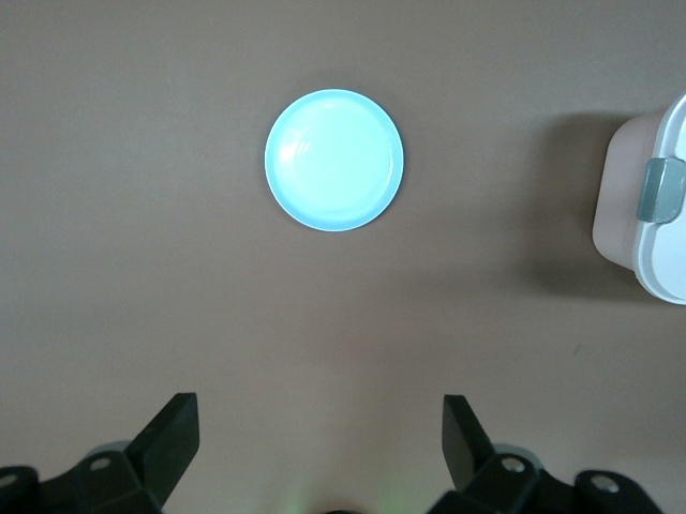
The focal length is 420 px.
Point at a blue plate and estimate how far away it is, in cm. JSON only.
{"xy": [334, 147], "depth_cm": 56.3}
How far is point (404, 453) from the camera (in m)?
0.660
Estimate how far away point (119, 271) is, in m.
0.609
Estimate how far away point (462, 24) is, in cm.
53.2
